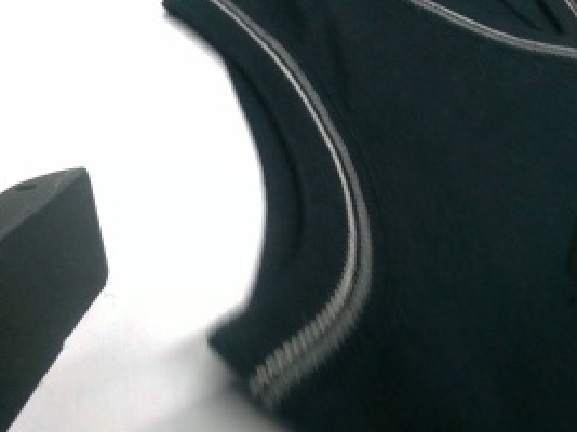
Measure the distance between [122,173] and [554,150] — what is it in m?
0.18

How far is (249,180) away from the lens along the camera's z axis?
0.17 m

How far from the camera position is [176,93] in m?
0.20

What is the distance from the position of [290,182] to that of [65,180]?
102 millimetres

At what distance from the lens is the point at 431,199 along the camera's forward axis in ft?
0.58

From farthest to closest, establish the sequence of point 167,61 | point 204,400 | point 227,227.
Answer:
point 167,61, point 227,227, point 204,400

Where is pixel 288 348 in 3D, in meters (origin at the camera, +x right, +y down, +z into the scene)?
(0.000, 0.037, 0.132)

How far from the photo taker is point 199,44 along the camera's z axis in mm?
217

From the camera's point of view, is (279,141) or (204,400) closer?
(204,400)

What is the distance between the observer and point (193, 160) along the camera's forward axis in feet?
0.57

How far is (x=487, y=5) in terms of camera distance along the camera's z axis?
27.4cm

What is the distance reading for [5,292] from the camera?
65 mm

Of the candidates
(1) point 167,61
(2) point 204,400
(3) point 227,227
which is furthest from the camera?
(1) point 167,61

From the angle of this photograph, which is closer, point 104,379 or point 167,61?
point 104,379

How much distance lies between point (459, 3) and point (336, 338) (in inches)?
8.82

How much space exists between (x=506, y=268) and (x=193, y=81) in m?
0.14

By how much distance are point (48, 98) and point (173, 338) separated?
0.11 metres

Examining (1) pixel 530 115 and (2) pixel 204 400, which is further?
(1) pixel 530 115

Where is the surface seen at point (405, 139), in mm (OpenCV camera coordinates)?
(49, -32, 196)

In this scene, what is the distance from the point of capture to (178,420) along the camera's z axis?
0.12 m

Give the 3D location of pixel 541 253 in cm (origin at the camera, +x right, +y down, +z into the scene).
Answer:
(9.3, 1.4, 16.6)

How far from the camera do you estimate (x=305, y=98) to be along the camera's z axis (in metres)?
0.20

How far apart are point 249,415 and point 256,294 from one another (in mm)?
35
